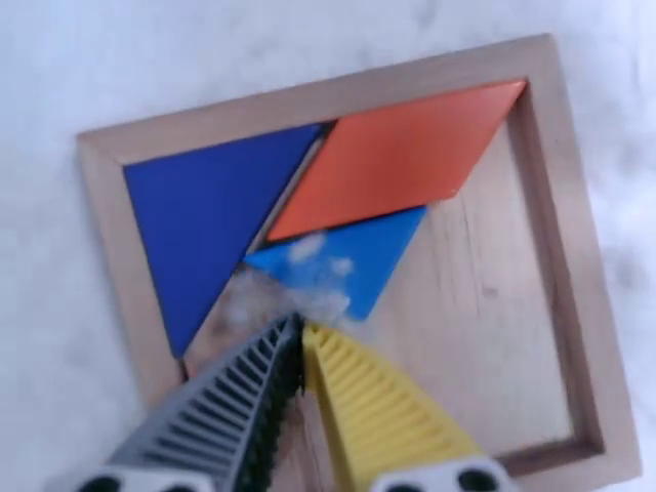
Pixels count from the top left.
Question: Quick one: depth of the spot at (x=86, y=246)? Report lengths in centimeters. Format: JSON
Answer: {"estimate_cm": 11.1}

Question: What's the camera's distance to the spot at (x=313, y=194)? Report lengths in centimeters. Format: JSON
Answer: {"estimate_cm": 11.4}

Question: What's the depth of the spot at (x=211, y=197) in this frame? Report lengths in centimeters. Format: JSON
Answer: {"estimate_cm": 11.3}

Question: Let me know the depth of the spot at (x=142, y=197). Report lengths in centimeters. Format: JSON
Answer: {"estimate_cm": 11.2}

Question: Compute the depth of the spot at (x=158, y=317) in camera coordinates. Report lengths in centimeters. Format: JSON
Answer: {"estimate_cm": 11.5}

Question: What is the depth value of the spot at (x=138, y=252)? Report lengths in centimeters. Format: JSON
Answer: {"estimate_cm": 11.3}

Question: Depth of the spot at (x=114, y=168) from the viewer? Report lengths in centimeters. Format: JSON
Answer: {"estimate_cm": 10.9}

